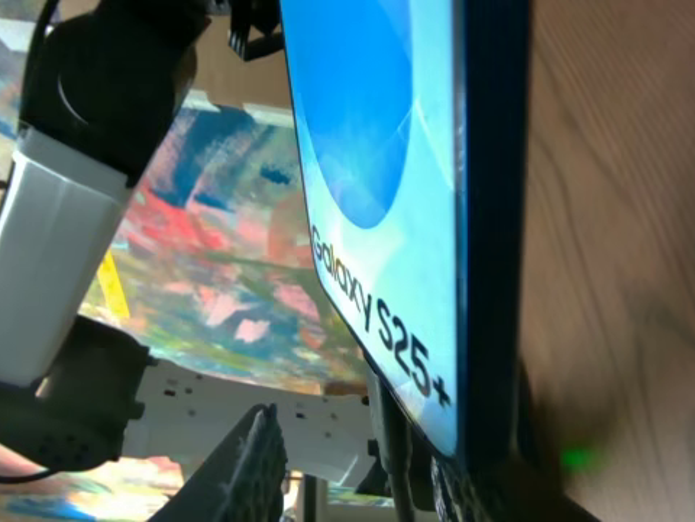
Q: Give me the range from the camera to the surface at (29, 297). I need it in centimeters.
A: Its depth is about 26.7 cm.
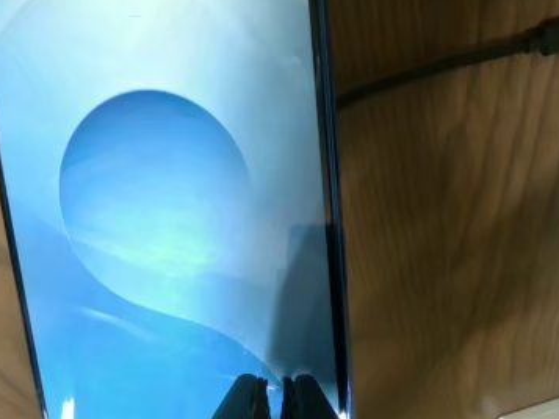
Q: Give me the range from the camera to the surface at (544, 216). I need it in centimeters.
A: Its depth is about 28.2 cm.
